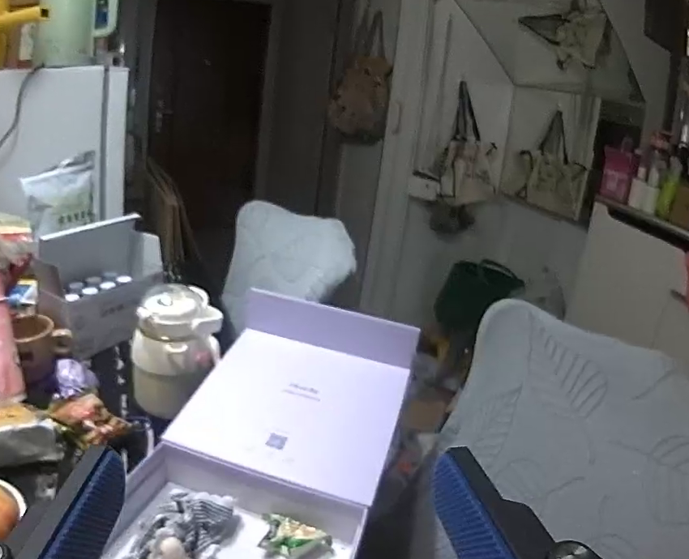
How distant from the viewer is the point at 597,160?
2390 mm

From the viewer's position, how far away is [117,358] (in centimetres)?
70.2

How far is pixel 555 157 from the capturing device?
232.3cm

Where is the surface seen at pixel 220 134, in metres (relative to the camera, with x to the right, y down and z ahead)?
(-0.958, -1.164, 3.756)

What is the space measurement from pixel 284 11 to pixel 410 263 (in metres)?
2.502

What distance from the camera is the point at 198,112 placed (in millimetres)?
3640

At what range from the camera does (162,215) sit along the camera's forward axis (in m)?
1.188

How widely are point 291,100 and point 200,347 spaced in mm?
3288

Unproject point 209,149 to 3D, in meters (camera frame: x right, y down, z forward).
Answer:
(-1.046, -1.045, 3.770)

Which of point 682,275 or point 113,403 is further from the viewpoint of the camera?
point 682,275

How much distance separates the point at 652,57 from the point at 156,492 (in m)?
1.989

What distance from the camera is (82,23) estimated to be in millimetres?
894

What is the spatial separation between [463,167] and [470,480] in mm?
2117

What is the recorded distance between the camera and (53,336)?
2.000 ft

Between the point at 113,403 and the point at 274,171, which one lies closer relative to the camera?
the point at 113,403

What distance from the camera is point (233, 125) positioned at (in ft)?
12.377

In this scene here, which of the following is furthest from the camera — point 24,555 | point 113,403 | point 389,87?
point 389,87

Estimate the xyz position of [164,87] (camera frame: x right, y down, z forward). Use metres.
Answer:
(-1.342, -1.503, 3.473)

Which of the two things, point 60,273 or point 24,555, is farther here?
point 60,273

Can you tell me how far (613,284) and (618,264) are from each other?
0.069 metres

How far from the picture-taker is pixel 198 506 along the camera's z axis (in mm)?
403

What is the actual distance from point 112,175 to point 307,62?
2.626 metres

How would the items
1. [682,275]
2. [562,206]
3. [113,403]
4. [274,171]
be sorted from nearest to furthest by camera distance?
[113,403] → [682,275] → [562,206] → [274,171]
